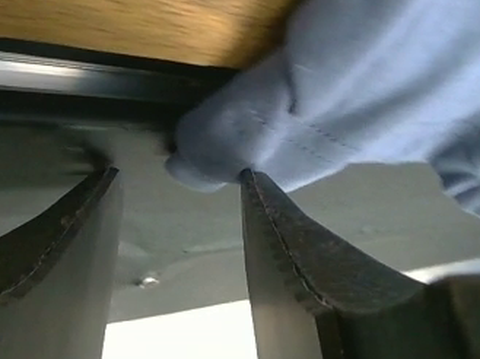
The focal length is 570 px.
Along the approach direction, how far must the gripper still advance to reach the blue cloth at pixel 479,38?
1.7 cm
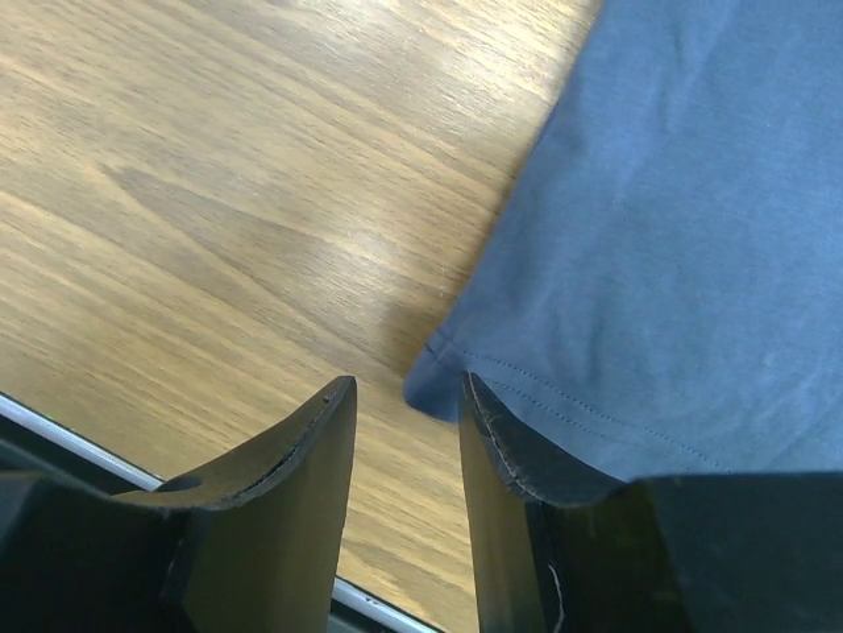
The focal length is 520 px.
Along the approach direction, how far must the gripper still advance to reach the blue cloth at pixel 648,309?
2.5 cm
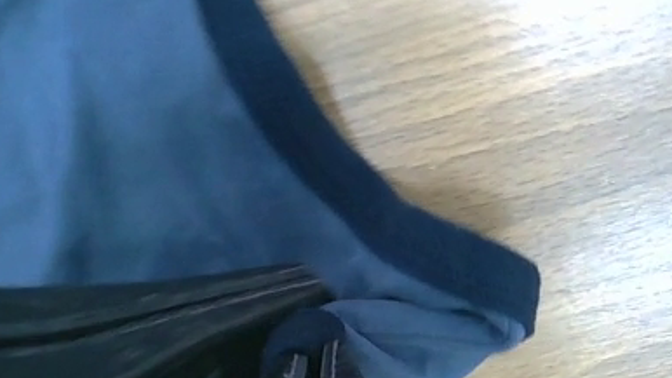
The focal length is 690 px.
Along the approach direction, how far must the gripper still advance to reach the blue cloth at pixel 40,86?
8.0 cm
